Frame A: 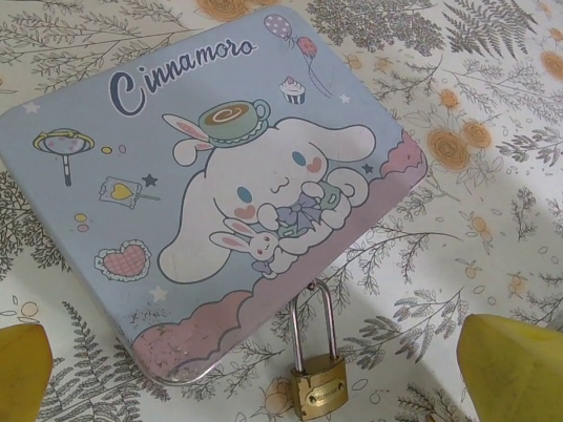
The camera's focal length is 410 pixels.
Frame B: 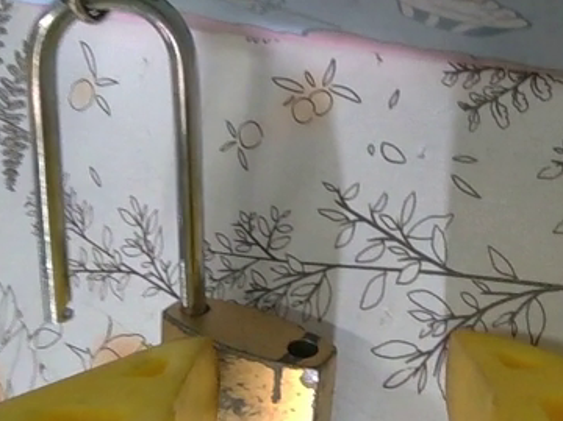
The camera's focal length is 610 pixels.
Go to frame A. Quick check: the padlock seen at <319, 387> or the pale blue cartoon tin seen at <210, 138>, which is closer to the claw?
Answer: the pale blue cartoon tin
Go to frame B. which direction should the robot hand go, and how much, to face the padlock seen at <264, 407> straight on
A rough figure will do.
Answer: left by 1 centimetre, then down by 1 centimetre
